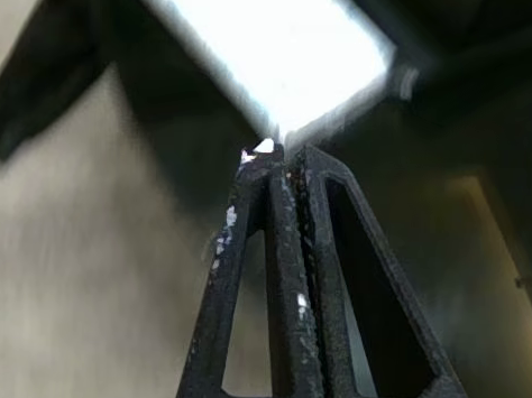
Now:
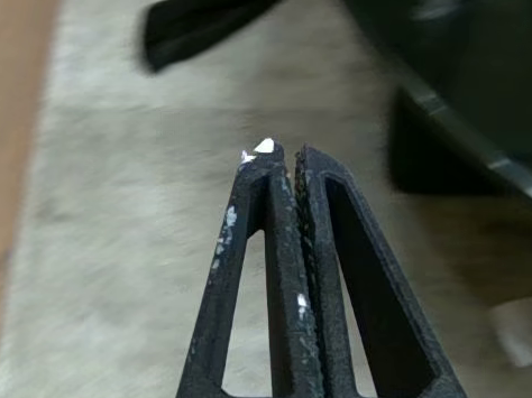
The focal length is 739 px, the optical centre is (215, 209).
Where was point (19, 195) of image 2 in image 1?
out of view
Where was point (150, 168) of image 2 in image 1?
[17, 284]
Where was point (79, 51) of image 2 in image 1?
out of view
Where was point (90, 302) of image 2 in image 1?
out of view
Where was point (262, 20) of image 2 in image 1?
[110, 73]
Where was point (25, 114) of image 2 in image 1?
out of view
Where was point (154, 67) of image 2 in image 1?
out of view
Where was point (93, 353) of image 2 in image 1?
out of view
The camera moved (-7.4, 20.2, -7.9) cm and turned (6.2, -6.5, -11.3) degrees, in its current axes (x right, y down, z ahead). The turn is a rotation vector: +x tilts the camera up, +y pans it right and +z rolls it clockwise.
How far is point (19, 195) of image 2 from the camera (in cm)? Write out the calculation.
In image 1: out of view, so can't triangulate
Depth ≈ 95.0 cm
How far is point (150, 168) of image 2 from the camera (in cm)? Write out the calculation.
In image 1: (17, 284)
Lens distortion: small
Corrected for the turn = (17, 284) rotated by (-6.2, 6.5, 11.3) degrees = (84, 331)
Shift in y = 331 − 168 = 163 px
Pixels from centre = 331 − 209 = 122 px
Depth = (focal length × move down − pixels from centre × move ahead) / shift = (739 × 20.2 − 122 × (-7.9)) / 163 = (14927.8 − (-963.8)) / 163 = 15891.6 / 163 = 97.5 cm
